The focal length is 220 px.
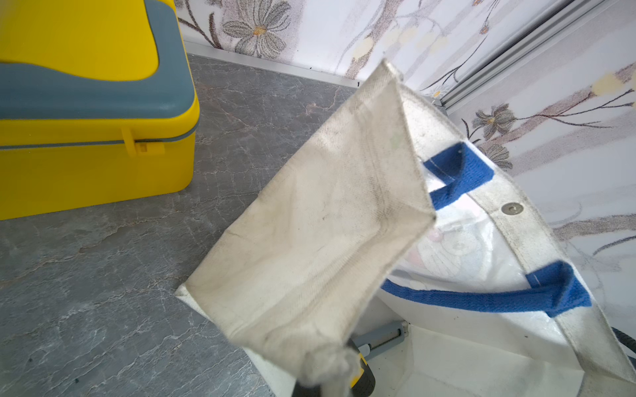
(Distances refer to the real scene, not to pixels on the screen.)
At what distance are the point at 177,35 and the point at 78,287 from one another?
8.30 inches

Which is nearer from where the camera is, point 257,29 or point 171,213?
point 171,213

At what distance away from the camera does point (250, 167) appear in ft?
0.950

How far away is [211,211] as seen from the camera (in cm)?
25.4

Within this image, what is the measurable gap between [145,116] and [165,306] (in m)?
0.174

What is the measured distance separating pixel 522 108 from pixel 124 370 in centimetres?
84.9

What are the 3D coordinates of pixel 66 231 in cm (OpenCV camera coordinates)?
(-22.1, 2.8, 19.1)

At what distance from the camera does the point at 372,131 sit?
0.102 meters

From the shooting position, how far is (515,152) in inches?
23.15

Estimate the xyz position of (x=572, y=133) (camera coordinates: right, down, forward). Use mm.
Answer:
(569, -133, 501)

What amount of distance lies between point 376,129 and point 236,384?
279 mm

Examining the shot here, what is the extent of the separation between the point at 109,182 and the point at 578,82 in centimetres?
81.9

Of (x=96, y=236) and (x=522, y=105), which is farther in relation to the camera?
(x=522, y=105)

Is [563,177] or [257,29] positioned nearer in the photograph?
[257,29]

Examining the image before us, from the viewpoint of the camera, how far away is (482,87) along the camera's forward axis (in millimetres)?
623

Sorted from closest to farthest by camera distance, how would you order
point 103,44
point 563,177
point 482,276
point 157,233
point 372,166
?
point 372,166, point 103,44, point 482,276, point 157,233, point 563,177

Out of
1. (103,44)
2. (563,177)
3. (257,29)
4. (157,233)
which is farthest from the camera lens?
(563,177)

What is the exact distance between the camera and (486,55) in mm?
593

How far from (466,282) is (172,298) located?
27.2 cm

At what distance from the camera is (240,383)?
23.7cm

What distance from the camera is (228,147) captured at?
0.279m

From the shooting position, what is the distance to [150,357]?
0.204 meters

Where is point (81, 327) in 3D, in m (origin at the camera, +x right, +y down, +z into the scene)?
(-0.202, 0.104, 0.185)
